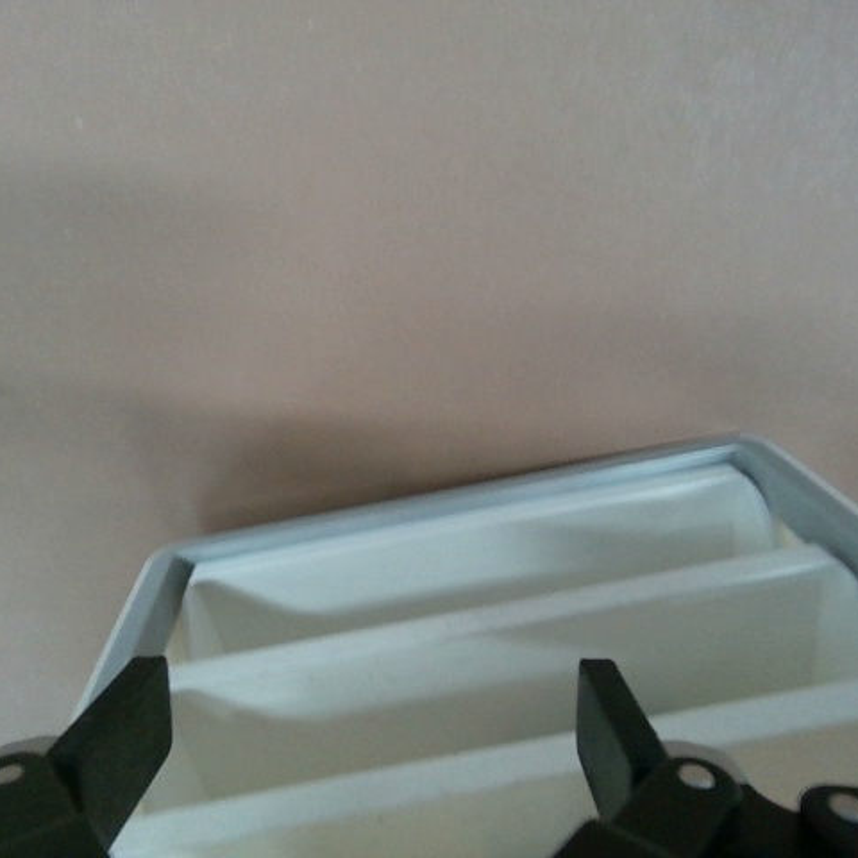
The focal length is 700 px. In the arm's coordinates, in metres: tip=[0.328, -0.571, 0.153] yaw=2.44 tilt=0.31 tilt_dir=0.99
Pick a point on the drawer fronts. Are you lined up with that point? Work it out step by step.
Drawer fronts: at (429, 787)
Spot straight below the gripper: (378, 431)
Gap right in the image ≈ 0.013 m
Gap up in the image ≈ -0.040 m
Image right, in the arm's axes = (cos(yaw), sin(yaw)) = (cos(2.44), sin(2.44)) = (-0.764, 0.645)
Image up, in the arm's axes = (-sin(yaw), cos(yaw)) = (-0.645, -0.764)
Move = gap right × image right + gap up × image up = 0.013 × (-0.764, 0.645) + (-0.040) × (-0.645, -0.764) = (0.016, 0.039) m
New position = tip + move = (0.328, -0.571) + (0.016, 0.039) = (0.344, -0.532) m
Length of the move = √(0.016² + 0.039²) = 0.042 m
Lined up (within 0.02 m)? 0.042 ≥ 0.02, so no
